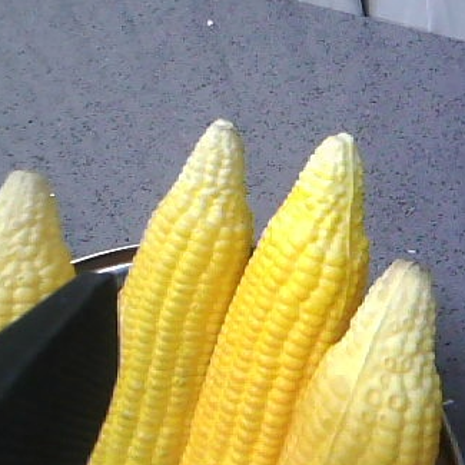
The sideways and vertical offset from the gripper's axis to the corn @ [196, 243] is 5 centimeters to the left and 5 centimeters down.
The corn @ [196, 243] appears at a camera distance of 25 centimeters.
